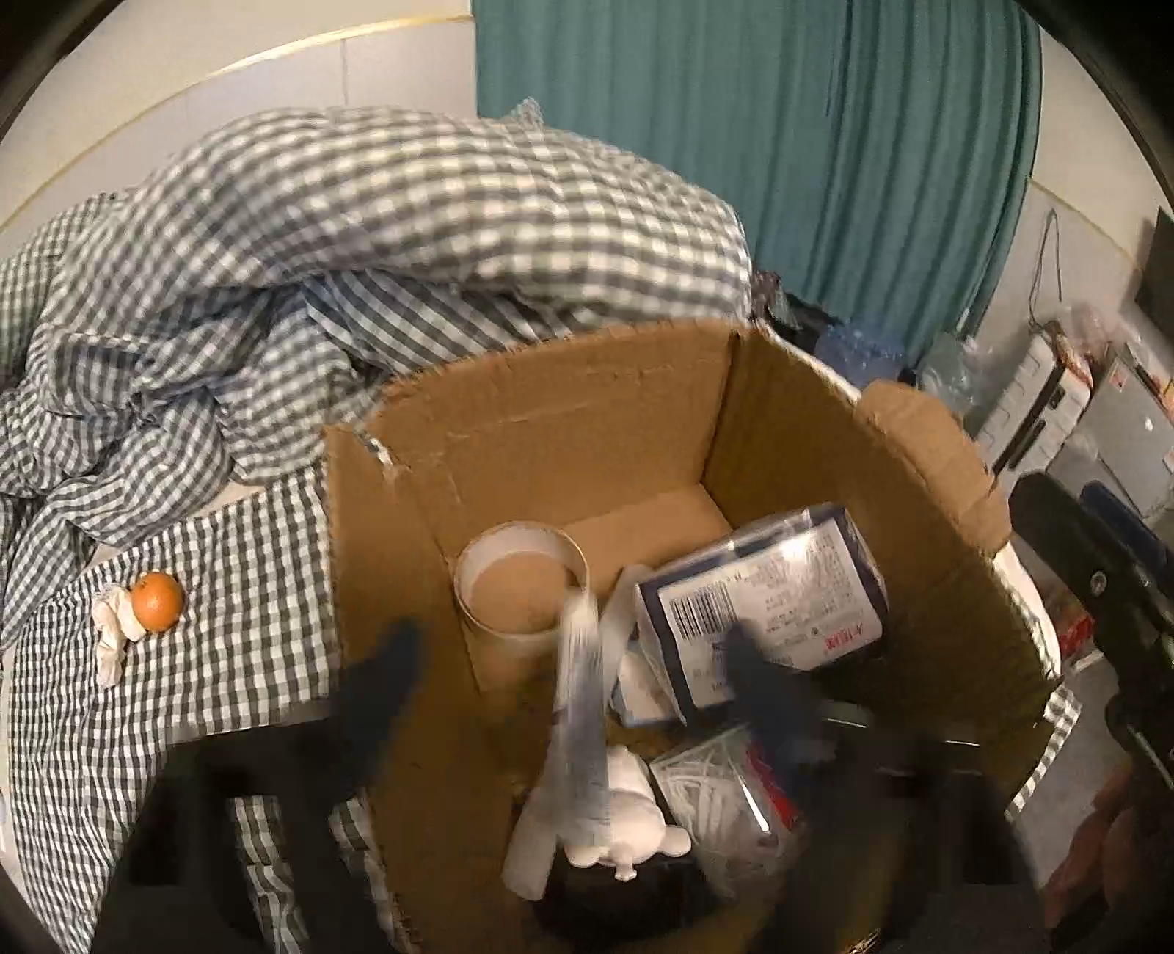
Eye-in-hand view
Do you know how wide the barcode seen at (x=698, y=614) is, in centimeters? 3.0 cm.
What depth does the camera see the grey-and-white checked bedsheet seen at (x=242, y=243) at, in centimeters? 22.4 cm.
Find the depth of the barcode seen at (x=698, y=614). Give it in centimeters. 21.5 cm.
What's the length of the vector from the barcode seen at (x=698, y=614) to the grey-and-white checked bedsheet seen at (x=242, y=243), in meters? 0.390 m.
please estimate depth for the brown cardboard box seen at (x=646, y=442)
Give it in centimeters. 30.3 cm.
